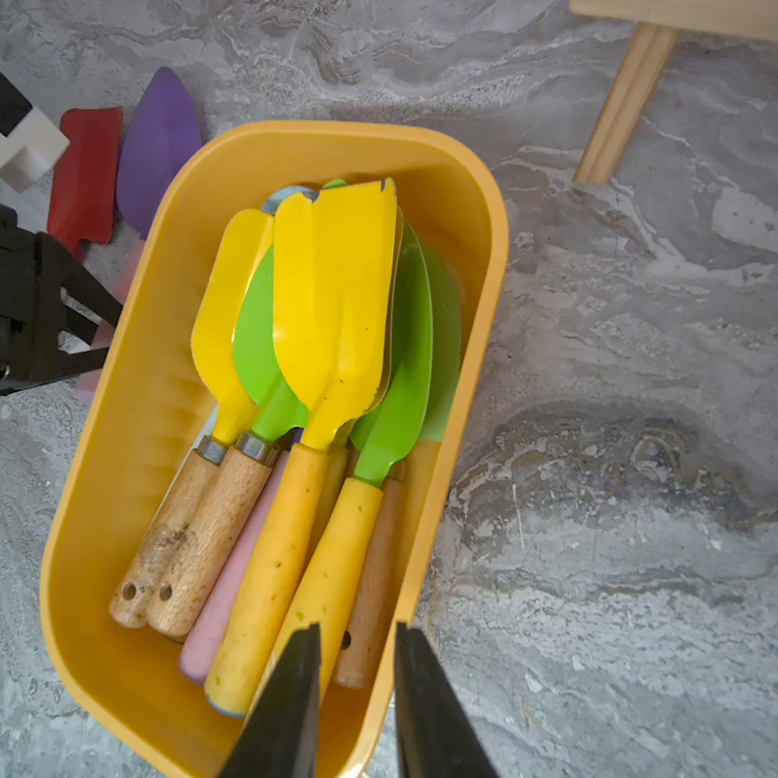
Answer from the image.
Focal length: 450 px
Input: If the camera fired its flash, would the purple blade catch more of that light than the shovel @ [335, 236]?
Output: no
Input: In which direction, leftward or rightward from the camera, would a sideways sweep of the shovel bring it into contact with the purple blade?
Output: leftward
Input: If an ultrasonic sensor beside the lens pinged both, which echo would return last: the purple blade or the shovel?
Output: the purple blade
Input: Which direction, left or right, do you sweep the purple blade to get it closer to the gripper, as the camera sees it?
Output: right
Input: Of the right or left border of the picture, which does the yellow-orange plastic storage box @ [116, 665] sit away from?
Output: right
